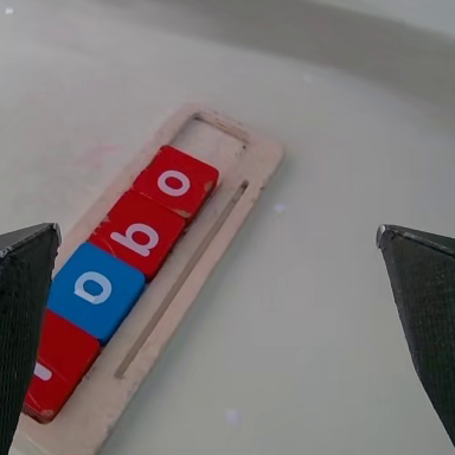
**Question:** Quick one: tapping the blue tile @ (97, 287) to move it nearer the red tile @ (175, 180). left or right side, as seen in the image?
**Answer:** left

**Question:** If the camera had to face away from the blue tile @ (97, 287), which way would it rotate, right or left?
**Answer:** right

